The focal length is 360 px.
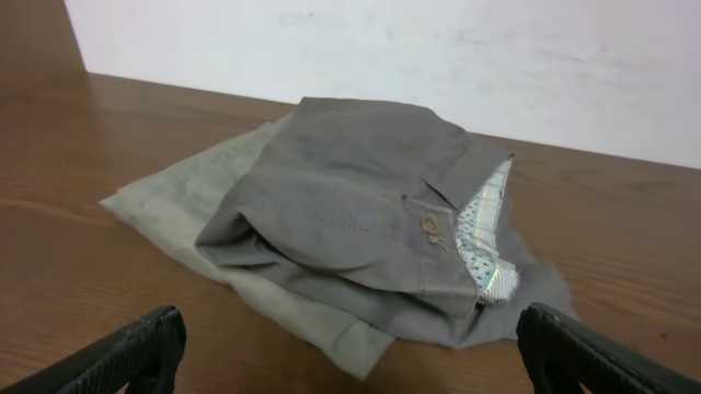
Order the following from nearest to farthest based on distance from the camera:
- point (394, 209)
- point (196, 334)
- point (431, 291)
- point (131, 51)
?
point (431, 291) < point (394, 209) < point (196, 334) < point (131, 51)

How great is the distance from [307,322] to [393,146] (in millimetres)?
182

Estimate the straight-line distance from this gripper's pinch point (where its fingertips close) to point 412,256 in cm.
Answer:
11.8

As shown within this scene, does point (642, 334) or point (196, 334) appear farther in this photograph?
point (642, 334)

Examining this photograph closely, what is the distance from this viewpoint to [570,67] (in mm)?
530

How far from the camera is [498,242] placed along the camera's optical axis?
333 mm

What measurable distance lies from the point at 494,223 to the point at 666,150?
47.5 cm

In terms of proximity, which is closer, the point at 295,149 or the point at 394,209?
the point at 394,209

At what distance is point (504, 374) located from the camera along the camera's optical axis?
0.26 meters

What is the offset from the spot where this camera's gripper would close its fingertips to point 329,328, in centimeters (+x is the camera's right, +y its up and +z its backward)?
(-1.5, -5.1, -13.5)

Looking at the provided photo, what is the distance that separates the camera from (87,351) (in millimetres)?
67

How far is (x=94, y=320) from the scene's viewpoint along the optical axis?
10.14 inches

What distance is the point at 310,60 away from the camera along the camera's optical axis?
571 mm

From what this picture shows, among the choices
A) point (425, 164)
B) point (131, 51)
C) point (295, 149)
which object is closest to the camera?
point (295, 149)

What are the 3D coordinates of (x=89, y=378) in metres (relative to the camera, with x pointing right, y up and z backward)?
(-0.046, -0.032, -0.062)

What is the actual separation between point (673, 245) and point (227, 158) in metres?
0.51

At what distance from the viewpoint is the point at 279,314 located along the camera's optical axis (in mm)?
238

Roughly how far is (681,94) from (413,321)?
59.3cm

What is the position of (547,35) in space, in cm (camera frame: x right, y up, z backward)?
(28.0, 23.4, -50.9)

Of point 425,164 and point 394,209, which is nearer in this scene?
point 394,209

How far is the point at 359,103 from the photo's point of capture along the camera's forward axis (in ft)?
1.31

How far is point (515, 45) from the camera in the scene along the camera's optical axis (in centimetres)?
52.2

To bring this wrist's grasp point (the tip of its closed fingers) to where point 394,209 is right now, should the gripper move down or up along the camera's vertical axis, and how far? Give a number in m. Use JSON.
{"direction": "up", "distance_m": 0.026}

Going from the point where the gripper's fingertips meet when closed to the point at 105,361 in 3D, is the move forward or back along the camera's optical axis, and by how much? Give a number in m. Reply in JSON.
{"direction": "back", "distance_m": 0.030}

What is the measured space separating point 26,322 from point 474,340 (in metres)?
0.32

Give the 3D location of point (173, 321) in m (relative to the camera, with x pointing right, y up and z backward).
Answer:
(-0.046, -0.031, -0.090)

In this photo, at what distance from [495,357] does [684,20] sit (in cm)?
54.1
